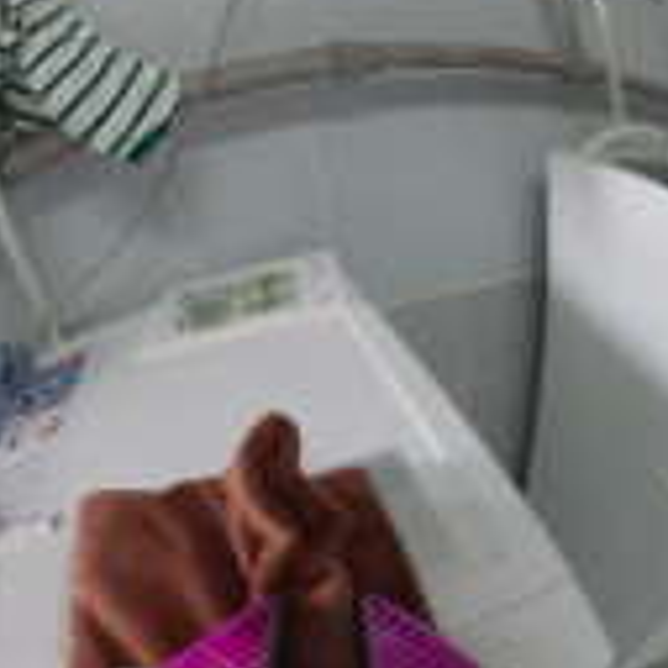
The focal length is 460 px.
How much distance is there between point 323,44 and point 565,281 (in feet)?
1.581

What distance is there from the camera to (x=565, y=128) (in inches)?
26.47

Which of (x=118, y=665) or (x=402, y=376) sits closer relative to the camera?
(x=118, y=665)

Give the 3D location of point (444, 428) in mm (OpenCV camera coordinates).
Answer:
(77, 63, 309)

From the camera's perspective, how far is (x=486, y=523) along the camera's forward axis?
0.234m

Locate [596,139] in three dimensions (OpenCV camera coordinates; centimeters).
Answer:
(42.9, -34.5, 61.4)

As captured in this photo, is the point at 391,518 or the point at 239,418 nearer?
the point at 391,518

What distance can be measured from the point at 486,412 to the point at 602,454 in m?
0.320

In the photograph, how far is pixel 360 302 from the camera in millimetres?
500

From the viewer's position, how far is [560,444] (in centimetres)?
73.4

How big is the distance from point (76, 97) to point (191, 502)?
0.394 metres

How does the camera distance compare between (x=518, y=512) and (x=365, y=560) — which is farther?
(x=518, y=512)

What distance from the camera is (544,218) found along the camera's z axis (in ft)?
2.434

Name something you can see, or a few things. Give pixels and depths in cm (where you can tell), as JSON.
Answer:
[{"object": "reddish-brown fabric towel", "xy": [239, 565]}, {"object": "green-and-white striped cloth", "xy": [18, 92], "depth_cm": 37.5}, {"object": "white rectangular worktop", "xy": [355, 391], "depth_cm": 36.3}, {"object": "light grey wall", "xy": [355, 23]}, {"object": "small printed paper label", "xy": [228, 307], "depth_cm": 52.9}]

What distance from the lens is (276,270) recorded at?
59.4cm

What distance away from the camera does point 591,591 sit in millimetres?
642

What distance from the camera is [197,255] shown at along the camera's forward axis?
2.067ft

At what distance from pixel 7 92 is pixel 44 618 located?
0.546 metres
